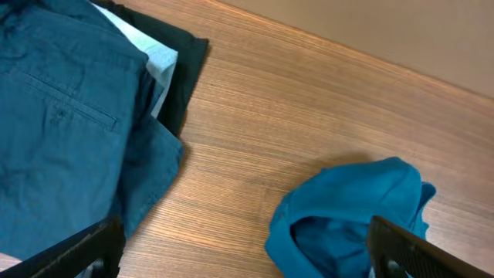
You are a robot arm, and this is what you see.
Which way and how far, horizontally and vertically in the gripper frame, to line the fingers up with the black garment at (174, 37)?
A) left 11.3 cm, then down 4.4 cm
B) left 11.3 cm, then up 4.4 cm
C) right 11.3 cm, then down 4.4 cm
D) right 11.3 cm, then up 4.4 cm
B) left 11.3 cm, then up 4.4 cm
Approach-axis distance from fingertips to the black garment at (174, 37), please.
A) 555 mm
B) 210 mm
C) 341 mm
C) 341 mm
